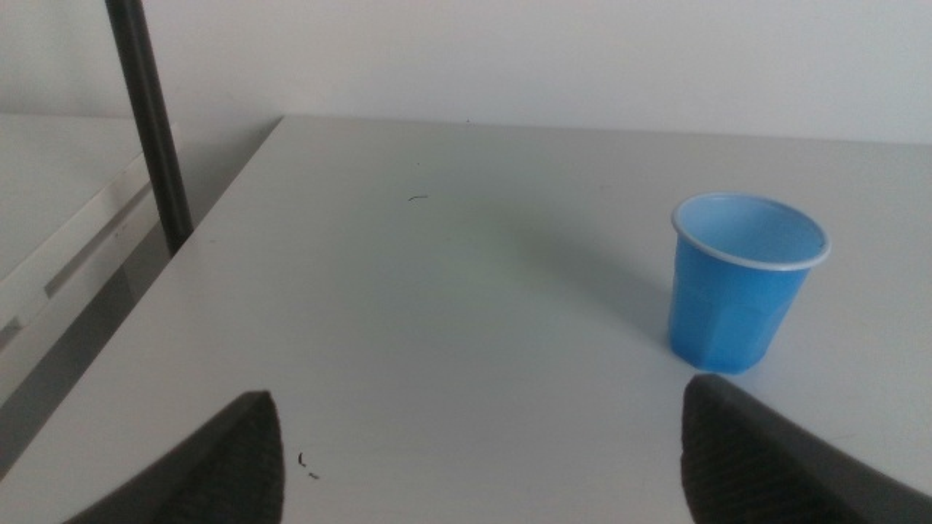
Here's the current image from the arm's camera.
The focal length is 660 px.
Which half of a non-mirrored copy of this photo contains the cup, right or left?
right
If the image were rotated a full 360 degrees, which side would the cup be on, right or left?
right
